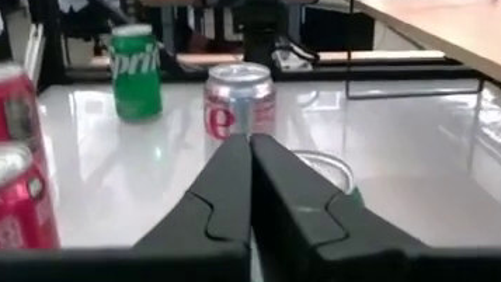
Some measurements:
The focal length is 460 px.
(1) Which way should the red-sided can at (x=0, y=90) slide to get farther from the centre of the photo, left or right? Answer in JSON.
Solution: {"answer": "left"}
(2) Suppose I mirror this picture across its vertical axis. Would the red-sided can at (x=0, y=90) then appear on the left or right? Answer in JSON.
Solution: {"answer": "right"}
